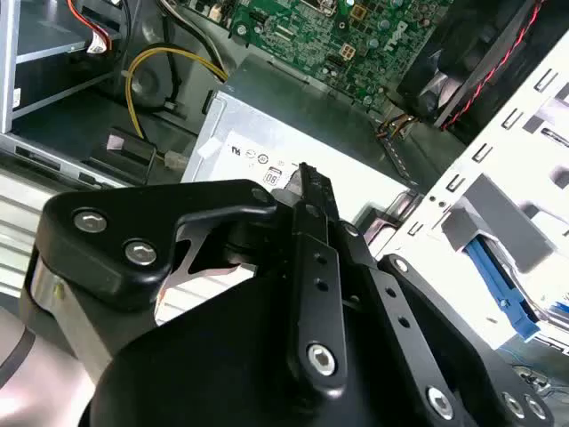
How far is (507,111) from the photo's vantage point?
18.2cm

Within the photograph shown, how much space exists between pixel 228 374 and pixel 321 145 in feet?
0.547

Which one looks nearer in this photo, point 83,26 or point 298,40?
point 83,26

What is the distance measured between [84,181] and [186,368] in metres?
0.199

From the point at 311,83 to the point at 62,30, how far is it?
0.669 ft

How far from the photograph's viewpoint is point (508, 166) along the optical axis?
37.4 cm

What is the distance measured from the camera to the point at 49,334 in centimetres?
8.4

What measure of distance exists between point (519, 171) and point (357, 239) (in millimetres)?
345

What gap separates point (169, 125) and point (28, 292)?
299 mm

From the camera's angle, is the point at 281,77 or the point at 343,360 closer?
the point at 343,360

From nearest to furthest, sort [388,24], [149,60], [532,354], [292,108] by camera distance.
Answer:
[292,108]
[388,24]
[149,60]
[532,354]

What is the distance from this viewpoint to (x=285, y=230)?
0.384ft

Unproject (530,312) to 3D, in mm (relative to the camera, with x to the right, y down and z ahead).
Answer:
(208, 86, 294)

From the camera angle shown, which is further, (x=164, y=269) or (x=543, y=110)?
(x=543, y=110)

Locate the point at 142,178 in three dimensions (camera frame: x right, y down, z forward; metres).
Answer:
(-0.092, -0.021, 0.229)

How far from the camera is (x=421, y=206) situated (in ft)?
0.711

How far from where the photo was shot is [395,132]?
10.31 inches

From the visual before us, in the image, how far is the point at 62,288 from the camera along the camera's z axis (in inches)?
2.92

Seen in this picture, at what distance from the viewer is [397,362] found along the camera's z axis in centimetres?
7.1

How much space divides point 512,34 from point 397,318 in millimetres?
167

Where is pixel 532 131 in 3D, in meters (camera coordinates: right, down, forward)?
(0.237, -0.076, 0.332)

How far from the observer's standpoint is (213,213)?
99 millimetres

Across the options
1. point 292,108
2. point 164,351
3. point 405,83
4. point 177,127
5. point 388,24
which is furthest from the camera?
point 177,127
